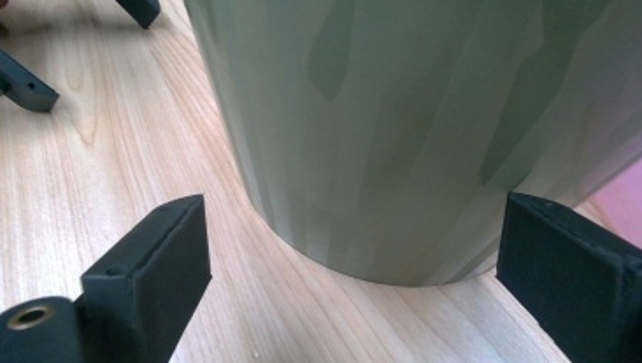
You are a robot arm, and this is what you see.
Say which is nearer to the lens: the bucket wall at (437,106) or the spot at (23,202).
The bucket wall at (437,106)
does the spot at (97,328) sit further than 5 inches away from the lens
No
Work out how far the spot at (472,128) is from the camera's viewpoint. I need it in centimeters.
8.9 centimeters
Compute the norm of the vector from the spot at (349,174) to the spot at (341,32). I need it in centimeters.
4.3 centimeters
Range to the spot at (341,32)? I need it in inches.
3.1 inches
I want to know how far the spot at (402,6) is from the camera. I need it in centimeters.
7.1 centimeters
